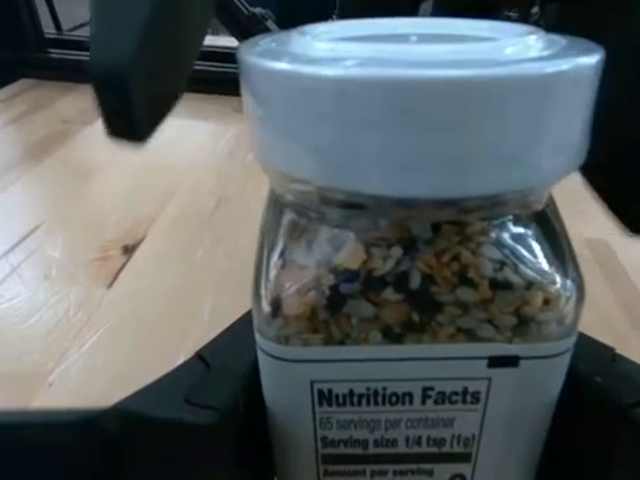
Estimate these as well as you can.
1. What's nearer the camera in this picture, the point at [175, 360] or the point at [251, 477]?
point at [251, 477]
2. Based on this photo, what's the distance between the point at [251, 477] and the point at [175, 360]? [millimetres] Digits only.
110
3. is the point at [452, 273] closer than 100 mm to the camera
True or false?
true
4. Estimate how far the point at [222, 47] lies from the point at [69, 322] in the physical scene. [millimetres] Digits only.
295
